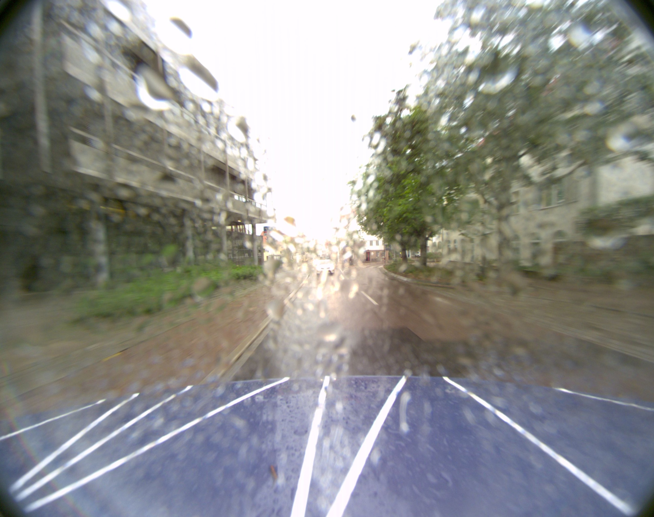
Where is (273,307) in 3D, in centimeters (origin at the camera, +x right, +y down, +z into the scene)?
(-188, 160, 795)

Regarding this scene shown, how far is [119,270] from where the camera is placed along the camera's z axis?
12650mm

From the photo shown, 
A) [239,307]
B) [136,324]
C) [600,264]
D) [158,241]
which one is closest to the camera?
[136,324]

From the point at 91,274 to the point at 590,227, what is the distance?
24167 mm

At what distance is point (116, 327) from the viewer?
4.68m

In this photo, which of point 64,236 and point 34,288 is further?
point 64,236

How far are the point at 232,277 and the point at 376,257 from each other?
157 feet

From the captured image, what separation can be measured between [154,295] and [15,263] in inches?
379

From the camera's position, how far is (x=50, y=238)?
390 inches

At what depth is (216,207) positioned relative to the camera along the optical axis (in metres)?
15.2

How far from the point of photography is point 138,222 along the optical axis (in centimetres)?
1363

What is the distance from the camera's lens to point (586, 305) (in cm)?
651

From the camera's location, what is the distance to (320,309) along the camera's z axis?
24.2 ft

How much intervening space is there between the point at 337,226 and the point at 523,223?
51.8 metres

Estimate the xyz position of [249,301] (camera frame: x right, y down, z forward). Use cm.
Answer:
(-311, 158, 903)

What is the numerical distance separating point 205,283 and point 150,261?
9536 mm

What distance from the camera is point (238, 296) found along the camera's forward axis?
995 centimetres

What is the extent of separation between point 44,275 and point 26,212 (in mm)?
2565

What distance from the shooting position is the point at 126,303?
197 inches

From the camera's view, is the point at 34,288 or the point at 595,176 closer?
the point at 34,288

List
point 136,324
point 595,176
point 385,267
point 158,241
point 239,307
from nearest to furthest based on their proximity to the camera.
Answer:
1. point 136,324
2. point 239,307
3. point 595,176
4. point 158,241
5. point 385,267

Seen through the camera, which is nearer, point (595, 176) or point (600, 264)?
point (600, 264)

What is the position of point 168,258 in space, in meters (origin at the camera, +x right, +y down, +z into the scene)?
(-11.04, -0.20, 15.87)
